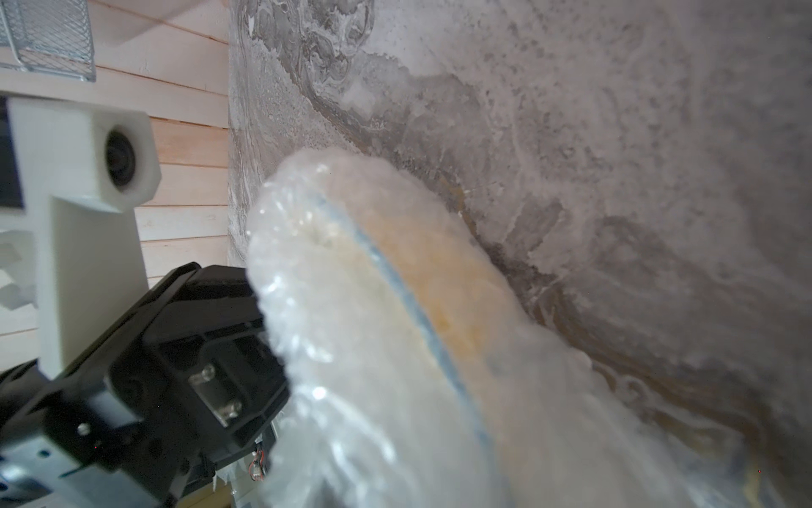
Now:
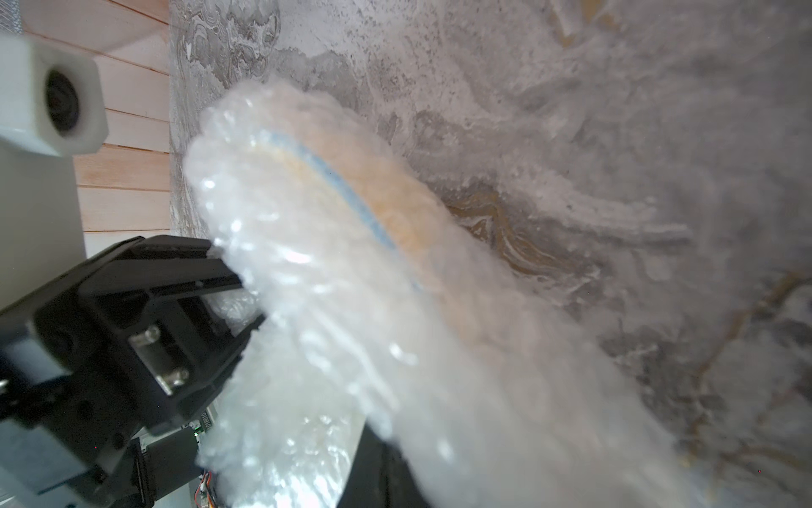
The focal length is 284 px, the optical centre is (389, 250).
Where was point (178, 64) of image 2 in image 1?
[238, 38]
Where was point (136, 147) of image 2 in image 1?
[196, 123]
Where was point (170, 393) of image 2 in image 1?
moved
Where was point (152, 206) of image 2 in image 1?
[211, 183]
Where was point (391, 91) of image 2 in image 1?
[556, 166]
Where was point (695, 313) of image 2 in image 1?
out of view
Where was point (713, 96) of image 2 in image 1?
out of view
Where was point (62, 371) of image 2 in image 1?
moved
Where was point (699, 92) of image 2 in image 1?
out of view
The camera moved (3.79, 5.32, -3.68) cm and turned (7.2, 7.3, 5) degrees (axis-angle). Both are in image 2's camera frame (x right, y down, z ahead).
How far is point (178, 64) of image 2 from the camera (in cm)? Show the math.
Match in image 1: (238, 38)
Lens distortion: small, but non-square pixels can throw off triangulation
Depth by eye ≈ 36.1 cm
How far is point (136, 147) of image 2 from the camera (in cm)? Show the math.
Match in image 1: (196, 123)
Lens distortion: small, but non-square pixels can throw off triangulation
Depth by eye ≈ 45.9 cm
